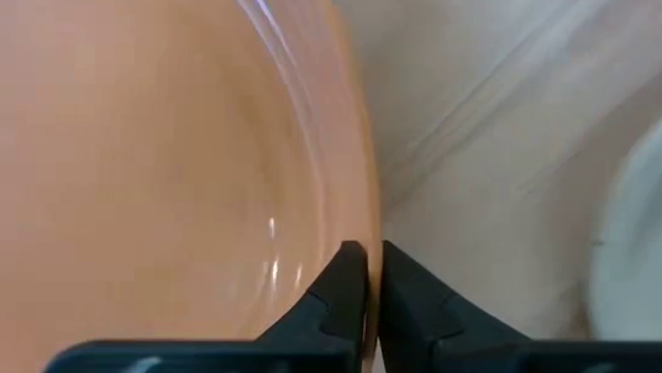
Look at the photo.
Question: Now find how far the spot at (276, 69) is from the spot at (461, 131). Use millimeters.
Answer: Around 70 mm.

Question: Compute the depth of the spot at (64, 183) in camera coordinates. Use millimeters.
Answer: Around 158 mm.

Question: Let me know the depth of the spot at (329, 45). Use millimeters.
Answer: Around 135 mm.

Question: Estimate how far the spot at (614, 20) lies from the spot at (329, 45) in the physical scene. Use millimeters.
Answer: Around 96 mm.

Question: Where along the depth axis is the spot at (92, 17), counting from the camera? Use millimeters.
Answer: Around 144 mm.

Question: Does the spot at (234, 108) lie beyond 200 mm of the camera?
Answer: No.

